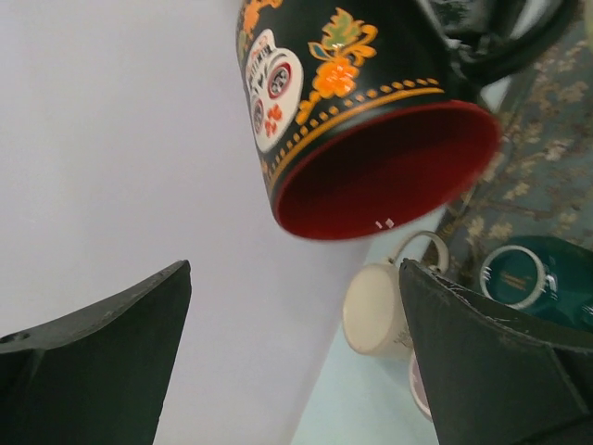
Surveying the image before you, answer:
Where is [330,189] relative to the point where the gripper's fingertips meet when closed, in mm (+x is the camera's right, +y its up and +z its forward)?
(20, 39, 64)

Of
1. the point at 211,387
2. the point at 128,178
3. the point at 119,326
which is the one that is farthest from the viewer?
the point at 211,387

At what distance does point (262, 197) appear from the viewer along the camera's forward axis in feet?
1.769

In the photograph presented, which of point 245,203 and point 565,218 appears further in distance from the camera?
point 245,203

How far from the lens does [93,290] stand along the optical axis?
0.488 metres

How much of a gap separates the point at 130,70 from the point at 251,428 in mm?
592

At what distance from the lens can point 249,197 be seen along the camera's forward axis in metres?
0.532

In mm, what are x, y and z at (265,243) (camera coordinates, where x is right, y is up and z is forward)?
(-53, -28, 558)

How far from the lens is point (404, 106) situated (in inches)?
5.04

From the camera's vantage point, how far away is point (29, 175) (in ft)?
1.411

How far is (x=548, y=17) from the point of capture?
0.121 meters

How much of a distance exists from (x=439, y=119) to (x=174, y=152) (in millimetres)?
391

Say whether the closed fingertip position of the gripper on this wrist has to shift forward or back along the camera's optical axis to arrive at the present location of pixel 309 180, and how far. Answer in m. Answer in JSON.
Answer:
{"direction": "forward", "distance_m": 0.060}

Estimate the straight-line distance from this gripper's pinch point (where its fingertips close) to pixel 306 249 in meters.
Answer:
0.435

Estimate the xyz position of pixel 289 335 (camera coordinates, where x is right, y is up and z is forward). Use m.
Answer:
(-0.017, -0.186, 0.611)

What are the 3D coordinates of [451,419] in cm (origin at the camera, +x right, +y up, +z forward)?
(4.2, -5.4, 10.0)

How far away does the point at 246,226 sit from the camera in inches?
21.33

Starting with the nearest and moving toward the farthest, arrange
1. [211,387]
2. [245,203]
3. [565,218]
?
[565,218], [245,203], [211,387]

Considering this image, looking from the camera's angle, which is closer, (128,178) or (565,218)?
(565,218)

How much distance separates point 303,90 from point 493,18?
7.4 cm

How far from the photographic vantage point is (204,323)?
1.818 ft

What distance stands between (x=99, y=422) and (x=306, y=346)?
0.575 meters

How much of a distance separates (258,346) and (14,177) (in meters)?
0.409

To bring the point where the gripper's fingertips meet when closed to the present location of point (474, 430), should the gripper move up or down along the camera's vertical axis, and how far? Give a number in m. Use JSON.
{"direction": "down", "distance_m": 0.033}

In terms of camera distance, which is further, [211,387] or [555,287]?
[211,387]

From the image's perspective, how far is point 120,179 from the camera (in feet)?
1.535

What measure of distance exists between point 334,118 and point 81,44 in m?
0.425
